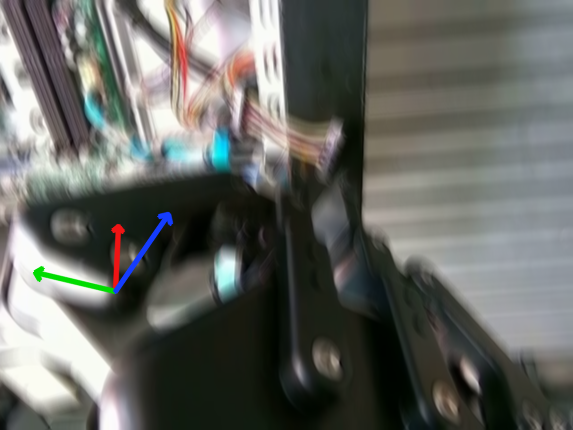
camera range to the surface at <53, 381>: 0.531 metres.
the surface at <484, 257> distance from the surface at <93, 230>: 0.453 metres.
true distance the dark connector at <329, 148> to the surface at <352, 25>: 0.053 metres.
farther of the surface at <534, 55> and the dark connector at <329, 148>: The surface at <534, 55>.
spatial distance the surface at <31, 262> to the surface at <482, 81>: 0.377 metres.
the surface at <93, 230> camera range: 0.073 metres.
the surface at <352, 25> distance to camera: 0.151 metres.
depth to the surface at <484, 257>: 0.425 metres.
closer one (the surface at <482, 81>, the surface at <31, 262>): The surface at <31, 262>.
